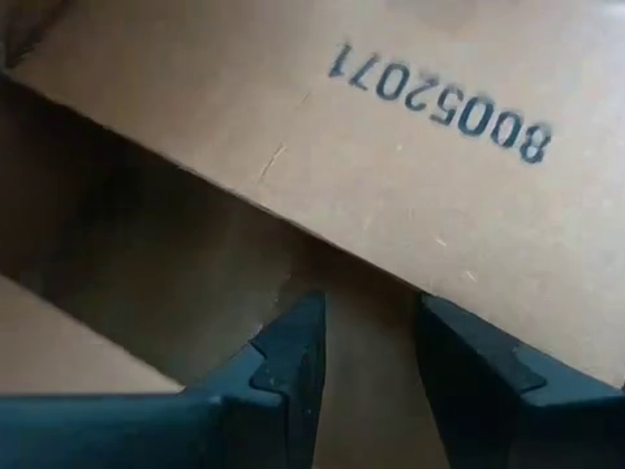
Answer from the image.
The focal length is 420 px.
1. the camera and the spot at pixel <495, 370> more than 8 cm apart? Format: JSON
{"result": false}
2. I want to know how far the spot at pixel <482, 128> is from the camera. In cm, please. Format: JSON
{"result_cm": 11.1}
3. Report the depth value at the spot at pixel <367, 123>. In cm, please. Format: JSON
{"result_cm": 11.5}
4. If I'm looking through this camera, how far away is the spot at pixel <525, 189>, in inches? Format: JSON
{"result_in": 4.1}
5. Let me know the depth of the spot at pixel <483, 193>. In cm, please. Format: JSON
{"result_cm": 10.6}
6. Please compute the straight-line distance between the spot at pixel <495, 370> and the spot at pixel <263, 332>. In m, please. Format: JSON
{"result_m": 0.040}
